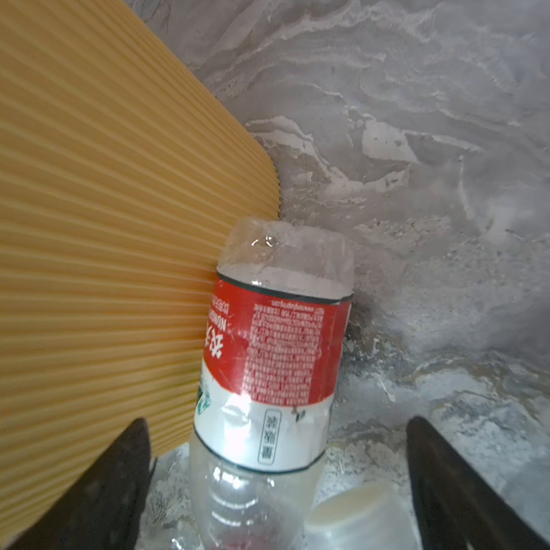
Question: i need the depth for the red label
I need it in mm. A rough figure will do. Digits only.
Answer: 126

